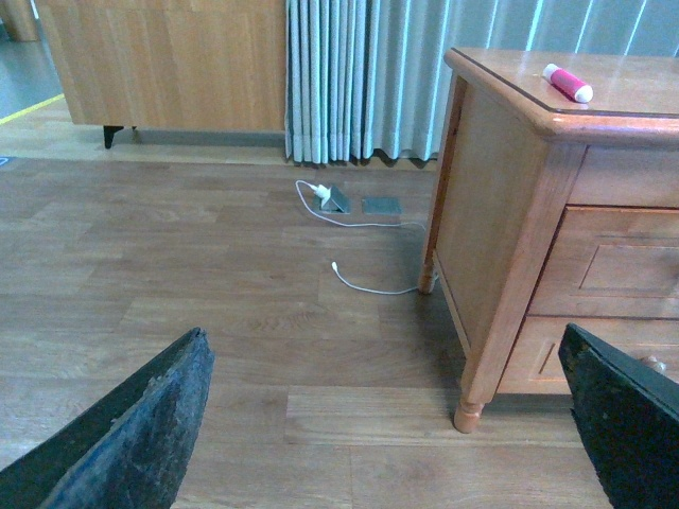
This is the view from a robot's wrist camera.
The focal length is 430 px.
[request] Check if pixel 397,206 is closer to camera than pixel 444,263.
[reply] no
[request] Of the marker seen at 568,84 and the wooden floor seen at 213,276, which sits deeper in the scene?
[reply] the wooden floor
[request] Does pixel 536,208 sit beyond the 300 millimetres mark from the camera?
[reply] yes
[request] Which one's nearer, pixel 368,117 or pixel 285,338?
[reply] pixel 285,338
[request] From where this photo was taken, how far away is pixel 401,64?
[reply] 1379 millimetres
